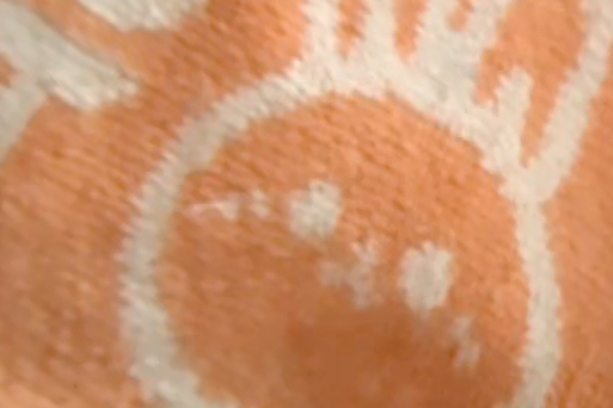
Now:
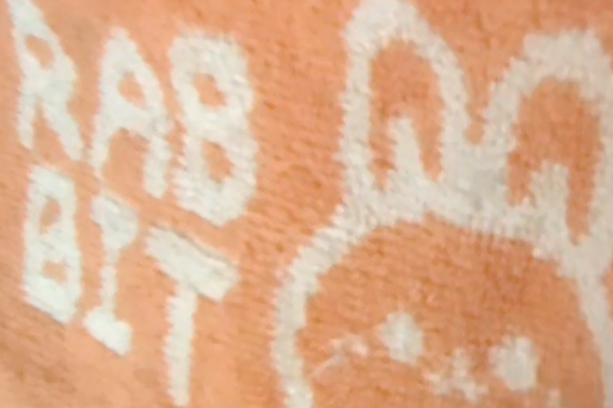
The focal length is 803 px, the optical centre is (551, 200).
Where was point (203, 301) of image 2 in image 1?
moved
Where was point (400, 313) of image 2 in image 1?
moved
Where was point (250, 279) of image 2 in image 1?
moved
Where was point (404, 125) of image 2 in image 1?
moved
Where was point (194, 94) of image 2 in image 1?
moved
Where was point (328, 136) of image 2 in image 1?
moved
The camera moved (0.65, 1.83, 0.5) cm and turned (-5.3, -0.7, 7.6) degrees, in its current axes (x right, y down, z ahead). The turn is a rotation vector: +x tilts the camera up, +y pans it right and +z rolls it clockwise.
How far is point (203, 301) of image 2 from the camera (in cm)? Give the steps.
In image 1: it moved, so can't triangulate
Estimated depth ~ 12.1 cm
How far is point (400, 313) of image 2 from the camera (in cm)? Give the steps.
In image 1: it moved, so can't triangulate
Estimated depth ~ 10.8 cm
